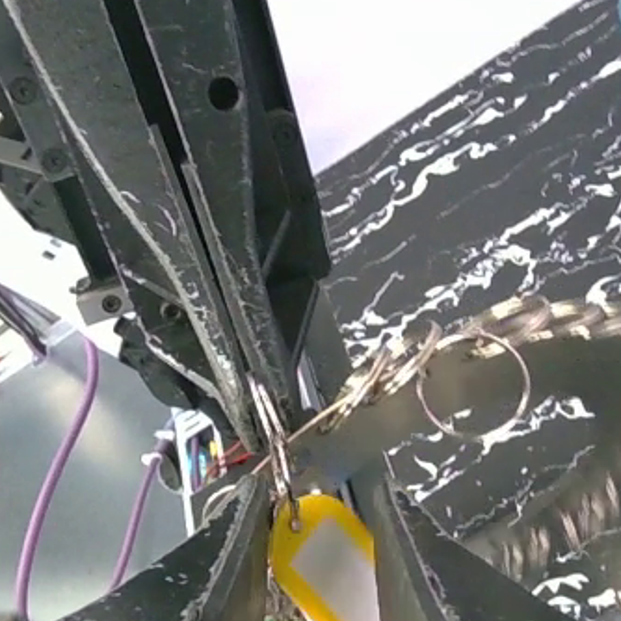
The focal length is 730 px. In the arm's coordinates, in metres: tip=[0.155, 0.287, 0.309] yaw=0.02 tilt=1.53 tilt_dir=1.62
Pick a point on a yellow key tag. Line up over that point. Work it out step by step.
Yellow key tag: pixel (324, 556)
Spot straight below the gripper: (327, 498)
Error right in the picture ≈ -0.004 m
Error up in the picture ≈ -0.009 m
Picture right, in the arm's axes = (cos(yaw), sin(yaw)) = (cos(0.02), sin(0.02)) = (1.000, 0.020)
Picture up, in the arm's axes = (-sin(yaw), cos(yaw)) = (-0.020, 1.000)
Move = error right × picture right + error up × picture up = -0.004 × (1.000, 0.020) + (-0.009) × (-0.020, 1.000) = (-0.004, -0.009) m
New position = tip + move = (0.155, 0.287) + (-0.004, -0.009) = (0.151, 0.278) m
Length of the move = √((-0.004)² + (-0.009)²) = 0.010 m
Already lined up (within 0.02 m)? 0.010 < 0.02, so yes
